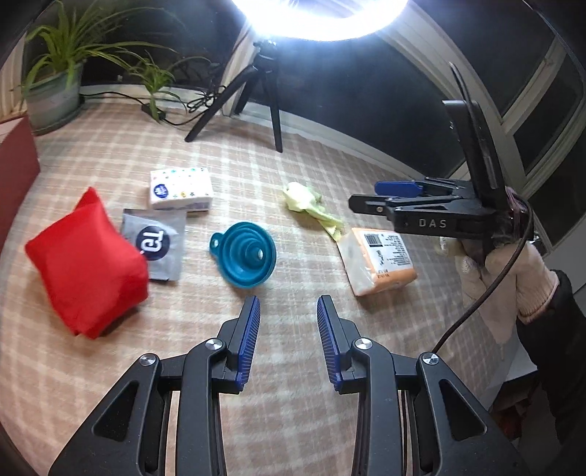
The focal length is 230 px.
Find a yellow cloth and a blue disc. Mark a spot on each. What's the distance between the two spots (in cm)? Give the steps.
Yellow cloth: at (300, 197), depth: about 31.5 cm
Blue disc: at (245, 253), depth: about 23.0 cm
Gap across the image: about 9.7 cm
Depth gap = 31.5 - 23.0 = 8.5 cm
Total distance = sqrt(gap across the image^2 + depth gap^2) = sqrt(9.7^2 + 8.5^2) = 12.9 cm
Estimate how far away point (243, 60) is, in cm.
32.2
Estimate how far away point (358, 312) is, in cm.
27.8
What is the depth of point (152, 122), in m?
0.307
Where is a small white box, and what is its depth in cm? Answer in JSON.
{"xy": [175, 189], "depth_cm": 22.6}
